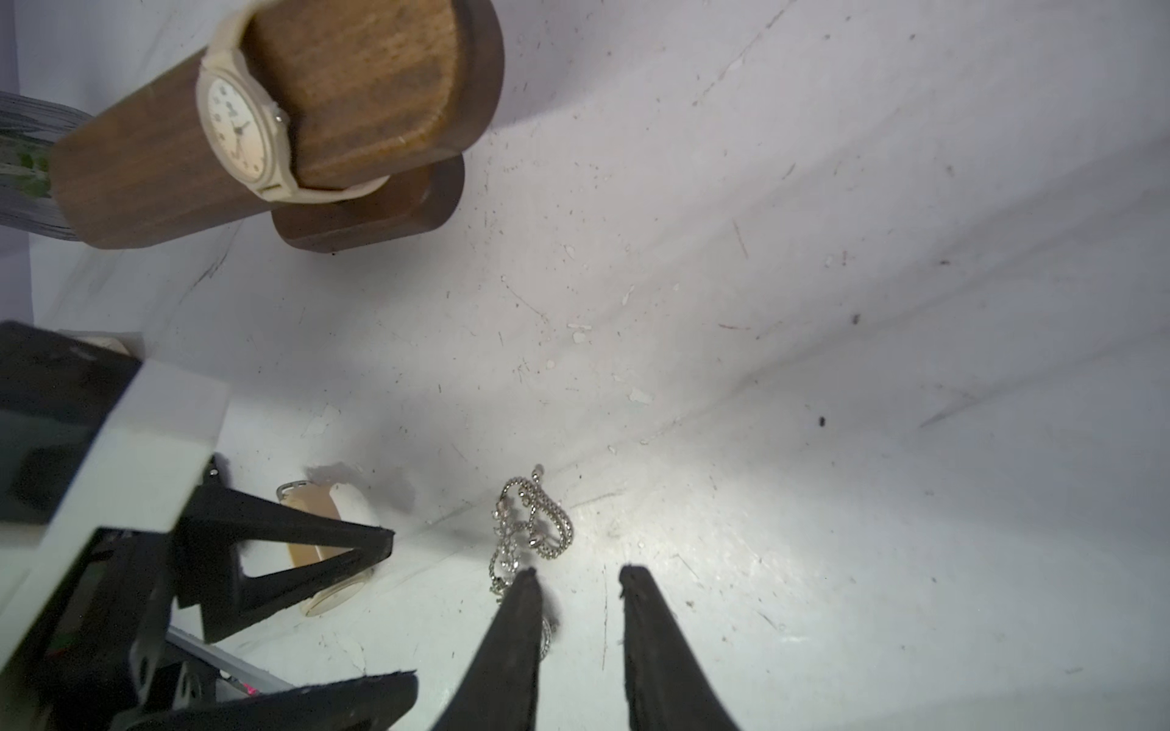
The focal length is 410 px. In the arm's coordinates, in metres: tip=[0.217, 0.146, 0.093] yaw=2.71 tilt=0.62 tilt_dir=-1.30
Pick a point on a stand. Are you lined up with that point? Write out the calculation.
Stand: pixel (379, 83)
Going straight down, the gripper lands at: (663, 489)
Offset right in the picture ≈ -0.061 m
Offset up in the picture ≈ 0.124 m
Picture right, in the arm's axes = (cos(yaw), sin(yaw)) = (cos(2.71), sin(2.71)) = (-0.908, 0.418)
Picture up, in the arm's axes = (-sin(yaw), cos(yaw)) = (-0.418, -0.908)
Move = offset right * picture right + offset up * picture up = -0.061 * (-0.908, 0.418) + 0.124 * (-0.418, -0.908) = (0.004, -0.138) m
Target = tip + move = (0.217, 0.146) + (0.004, -0.138) = (0.221, 0.008) m
Distance to move = sqrt(0.004^2 + (-0.138)^2) = 0.138 m
Lined up (within 0.02 m)? 0.138 >= 0.02, so no
